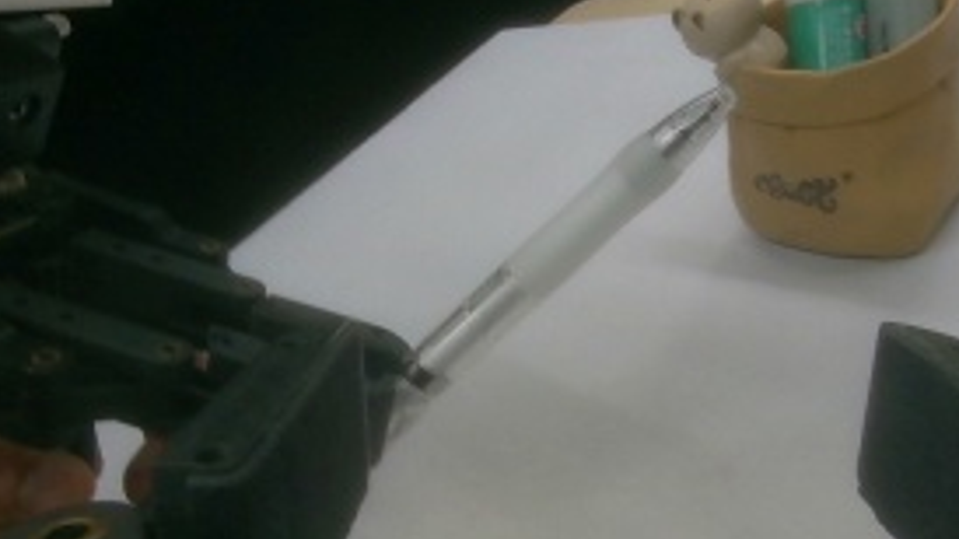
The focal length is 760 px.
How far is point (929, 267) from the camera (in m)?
0.259
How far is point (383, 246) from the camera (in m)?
0.441
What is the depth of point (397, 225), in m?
0.455
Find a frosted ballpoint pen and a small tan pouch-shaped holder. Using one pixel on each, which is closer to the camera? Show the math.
Frosted ballpoint pen: at (645, 166), depth ≈ 14.5 cm
Small tan pouch-shaped holder: at (852, 145), depth ≈ 24.3 cm
Comparison: 14.5 < 24.3
Closer: frosted ballpoint pen
